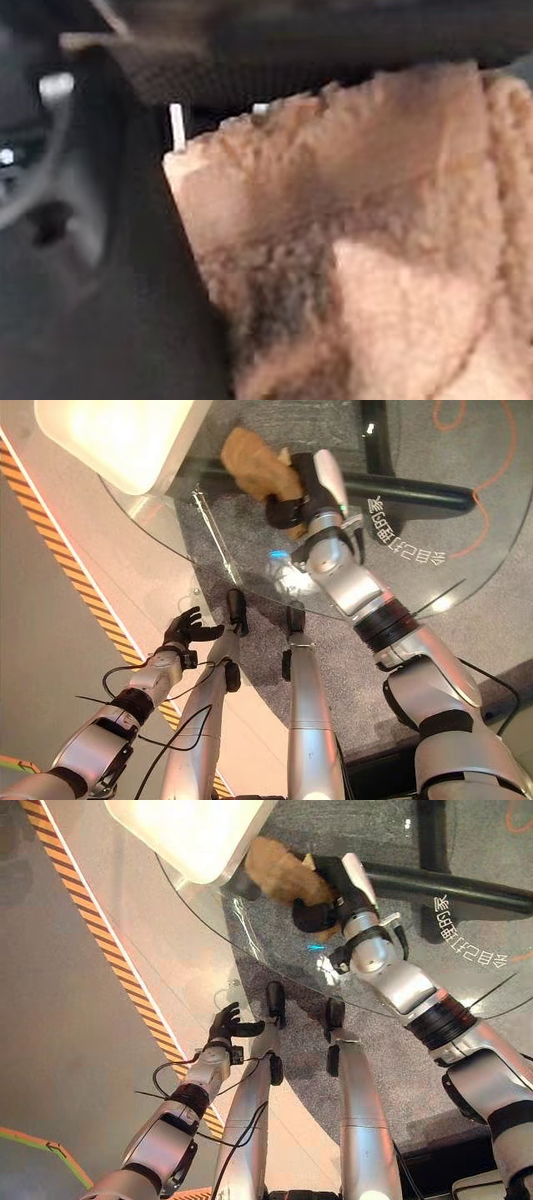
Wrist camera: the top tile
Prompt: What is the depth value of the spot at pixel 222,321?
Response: 79 mm, roughly.

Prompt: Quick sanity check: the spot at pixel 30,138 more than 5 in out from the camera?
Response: No.

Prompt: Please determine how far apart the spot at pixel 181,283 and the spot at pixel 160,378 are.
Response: Looks like 12 mm.

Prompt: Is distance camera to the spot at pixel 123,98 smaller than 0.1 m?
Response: Yes.

